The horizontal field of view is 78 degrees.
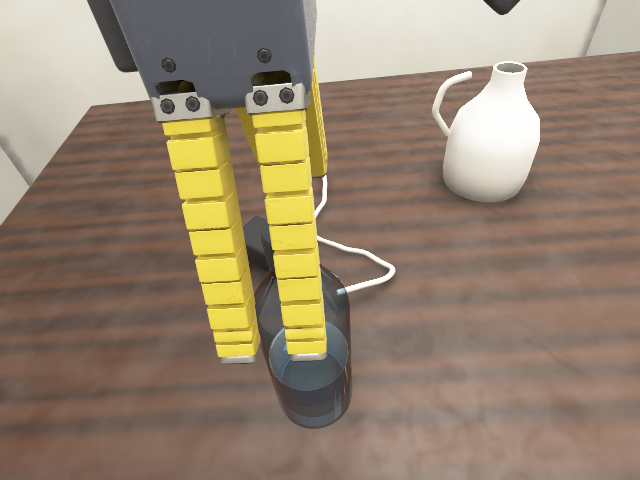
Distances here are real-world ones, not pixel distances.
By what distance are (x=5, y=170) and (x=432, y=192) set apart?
1907 millimetres

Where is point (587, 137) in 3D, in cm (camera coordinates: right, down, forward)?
(41.7, -16.0, 62.0)

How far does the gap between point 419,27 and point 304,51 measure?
1.640 metres

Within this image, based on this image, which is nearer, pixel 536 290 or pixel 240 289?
pixel 240 289

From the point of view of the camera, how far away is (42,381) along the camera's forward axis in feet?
1.258

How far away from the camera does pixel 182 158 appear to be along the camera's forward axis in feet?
0.437

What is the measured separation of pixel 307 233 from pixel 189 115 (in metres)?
0.055

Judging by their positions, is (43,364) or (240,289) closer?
(240,289)

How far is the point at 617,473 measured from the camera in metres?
0.296

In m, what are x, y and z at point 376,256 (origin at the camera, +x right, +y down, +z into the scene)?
(0.067, 0.020, 0.470)

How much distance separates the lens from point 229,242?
14.6 centimetres

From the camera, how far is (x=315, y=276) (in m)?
0.151

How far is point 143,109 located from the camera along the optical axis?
804mm

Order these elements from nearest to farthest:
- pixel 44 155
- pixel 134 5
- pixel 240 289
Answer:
pixel 134 5, pixel 240 289, pixel 44 155

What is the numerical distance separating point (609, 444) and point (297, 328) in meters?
0.305

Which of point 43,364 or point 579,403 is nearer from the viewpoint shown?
point 579,403

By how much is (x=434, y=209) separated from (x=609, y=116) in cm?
39.3

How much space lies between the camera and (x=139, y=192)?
0.598 meters

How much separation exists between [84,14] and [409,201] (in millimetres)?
1494

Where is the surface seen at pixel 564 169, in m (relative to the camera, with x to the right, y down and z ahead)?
(0.348, -0.100, 0.566)

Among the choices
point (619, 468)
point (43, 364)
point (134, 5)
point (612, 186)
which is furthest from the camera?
point (612, 186)

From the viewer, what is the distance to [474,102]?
1.601ft

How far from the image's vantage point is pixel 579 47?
5.310 ft
